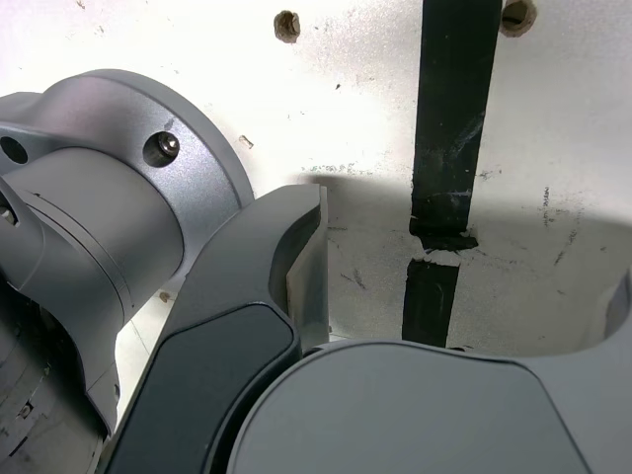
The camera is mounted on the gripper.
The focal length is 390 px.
Q: distance between the black tape strip at (455, 118) and the spot at pixel (75, 295)? Measure in m. Tell me briefly.
Answer: Looks like 0.125 m.
How far is the spot at pixel (152, 103) to the spot at pixel (184, 42)? Measure in m. Tell me briefly.
Answer: Around 0.023 m, point to point.
Need depth of the black tape strip at (455, 118) from the camera. Measure in m. Tell me briefly.
Answer: Estimated at 0.112 m.
Seen from the camera, which is farther off, the spot at pixel (152, 103) or the spot at pixel (434, 51)? Tell me briefly.
Answer: That's the spot at pixel (152, 103).
